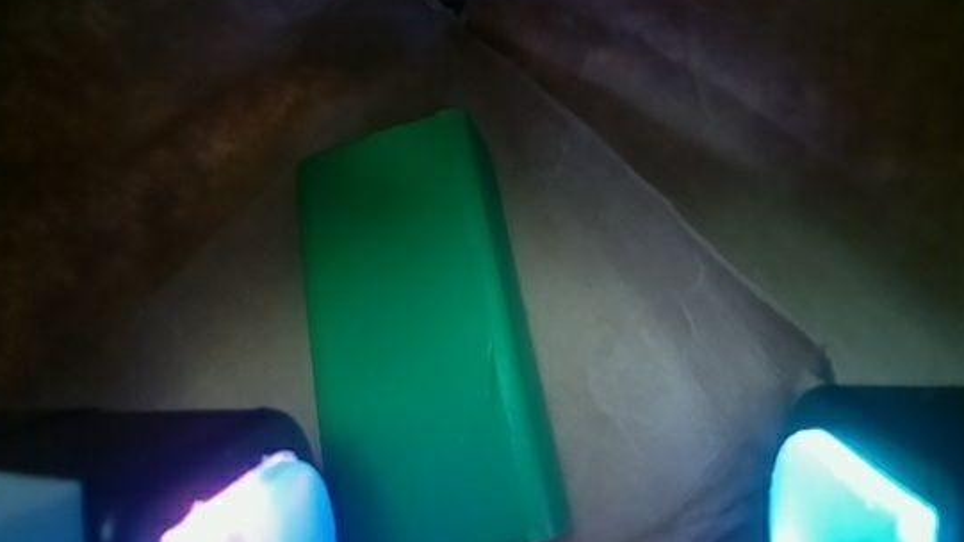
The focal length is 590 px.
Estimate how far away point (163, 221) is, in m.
0.098
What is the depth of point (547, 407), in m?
0.085
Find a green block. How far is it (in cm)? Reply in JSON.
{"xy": [432, 492], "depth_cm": 7.4}
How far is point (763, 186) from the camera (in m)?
0.089
